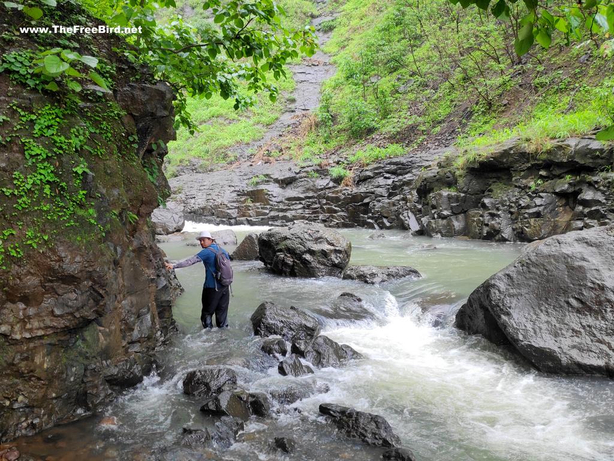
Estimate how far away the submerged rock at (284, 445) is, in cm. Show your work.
Endpoints: (273, 440), (295, 448)
True span ≈ 20.8 cm
Apparent span = √((295 − 273)² + (448 − 440)²) = 23 px
Focal length ≈ 420 px
Depth = focal length × true span / apparent span = 420 × 20.8 / 23 = 379.8 cm
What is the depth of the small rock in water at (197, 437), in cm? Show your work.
Endpoints: (181, 435), (210, 439)
True span ≈ 27.0 cm
Apparent span = √((210 − 181)² + (439 − 435)²) = 29 px
Depth = focal length × true span / apparent span = 420 × 27.0 / 29 = 391.0 cm
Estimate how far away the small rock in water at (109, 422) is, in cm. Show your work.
Endpoints: (100, 422), (117, 422)
True span ≈ 17.5 cm
Apparent span = 117 − 100 = 17 px
Depth = focal length × true span / apparent span = 420 × 17.5 / 17 = 432.4 cm
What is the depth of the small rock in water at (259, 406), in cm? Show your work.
Endpoints: (259, 392), (259, 416)
True span ≈ 26.0 cm
Apparent span = 416 − 392 = 24 px
Depth = focal length × true span / apparent span = 420 × 26.0 / 24 = 455.0 cm
